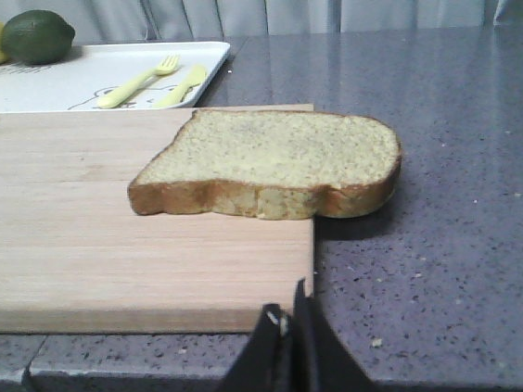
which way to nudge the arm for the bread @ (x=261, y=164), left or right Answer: Left
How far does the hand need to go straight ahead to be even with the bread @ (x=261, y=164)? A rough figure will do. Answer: 15 centimeters
